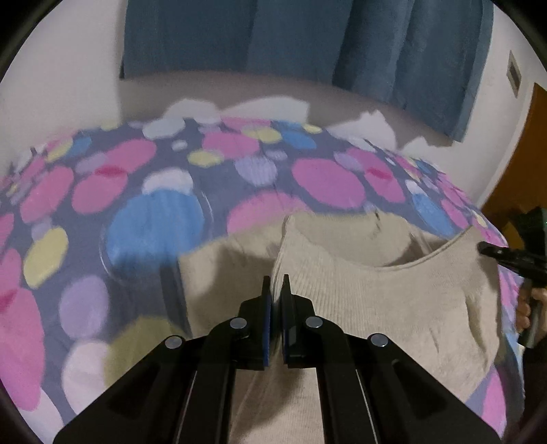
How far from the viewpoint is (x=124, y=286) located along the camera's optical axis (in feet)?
0.55

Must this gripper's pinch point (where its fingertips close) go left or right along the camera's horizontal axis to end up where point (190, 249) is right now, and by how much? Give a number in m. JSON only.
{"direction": "left", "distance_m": 0.092}

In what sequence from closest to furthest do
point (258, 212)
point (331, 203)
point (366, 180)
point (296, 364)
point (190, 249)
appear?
point (296, 364) → point (190, 249) → point (258, 212) → point (331, 203) → point (366, 180)

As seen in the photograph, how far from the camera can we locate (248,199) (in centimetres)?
29.1

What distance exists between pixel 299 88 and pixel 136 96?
470 millimetres

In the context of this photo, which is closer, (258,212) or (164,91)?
(258,212)

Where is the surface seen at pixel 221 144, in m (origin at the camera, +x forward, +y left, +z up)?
(0.387, 0.108, 0.167)

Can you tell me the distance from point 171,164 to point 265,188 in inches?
6.68

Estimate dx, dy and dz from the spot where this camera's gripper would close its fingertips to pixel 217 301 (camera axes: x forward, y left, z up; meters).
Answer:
(0.052, 0.053, -0.033)

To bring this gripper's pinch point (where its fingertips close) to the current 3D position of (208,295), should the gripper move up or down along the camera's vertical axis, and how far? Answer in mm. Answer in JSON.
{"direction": "down", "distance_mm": 28}

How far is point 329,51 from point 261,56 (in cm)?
15.8

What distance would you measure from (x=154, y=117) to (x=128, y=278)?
19.92 inches

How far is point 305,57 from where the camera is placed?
353 mm

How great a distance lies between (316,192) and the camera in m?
0.34

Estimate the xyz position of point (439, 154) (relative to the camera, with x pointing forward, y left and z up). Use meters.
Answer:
(0.780, -0.834, 0.377)

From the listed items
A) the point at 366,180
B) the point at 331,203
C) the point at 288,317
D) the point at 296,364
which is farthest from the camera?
the point at 366,180

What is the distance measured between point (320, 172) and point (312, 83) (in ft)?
1.08

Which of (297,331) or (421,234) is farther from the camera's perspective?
(421,234)

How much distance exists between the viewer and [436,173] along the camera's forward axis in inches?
25.90

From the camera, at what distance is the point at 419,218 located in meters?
0.36

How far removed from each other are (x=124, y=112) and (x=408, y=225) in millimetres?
768

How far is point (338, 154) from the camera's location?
18.38 inches

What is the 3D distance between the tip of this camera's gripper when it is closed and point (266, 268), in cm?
9.0

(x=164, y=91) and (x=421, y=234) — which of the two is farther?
(x=164, y=91)

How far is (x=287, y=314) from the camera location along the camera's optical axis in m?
0.08

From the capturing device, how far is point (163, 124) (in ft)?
1.37

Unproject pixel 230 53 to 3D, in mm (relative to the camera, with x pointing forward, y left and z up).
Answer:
(332, 98, 382)
